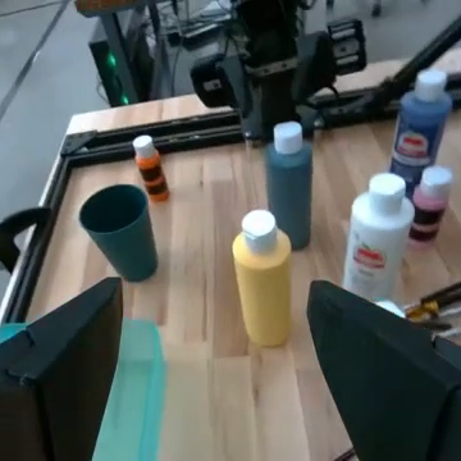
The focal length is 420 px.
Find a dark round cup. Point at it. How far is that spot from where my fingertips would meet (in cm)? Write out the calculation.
Where the fingertips would meet: at (220, 306), depth ≈ 11.0 cm
Dark round cup: at (115, 218), depth ≈ 52.5 cm
Forward = object depth - fingertip depth = 52.5 - 11.0 = 41.5 cm
Right of the fingertips ≈ -9.4 cm
Down from the fingertips ≈ -3.9 cm
Straight-line distance = √(forward² + right² + down²) = √(41.5² + (-9.4)² + (-3.9)²) = 42.7 cm
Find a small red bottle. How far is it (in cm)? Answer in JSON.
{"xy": [430, 197], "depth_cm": 42.8}
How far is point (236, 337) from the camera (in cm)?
45.1
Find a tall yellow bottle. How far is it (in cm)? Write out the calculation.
Pixel: (263, 242)
Edges: (237, 278), (290, 278)
Size in pixels = 290 - 237 = 53 px
Actual size ≈ 4.6 cm
Distance from the camera = focal length × actual size / size in pixels = 420 × 4.6 / 53 = 36.5 cm
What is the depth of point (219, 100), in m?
0.502
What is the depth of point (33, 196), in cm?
215.6
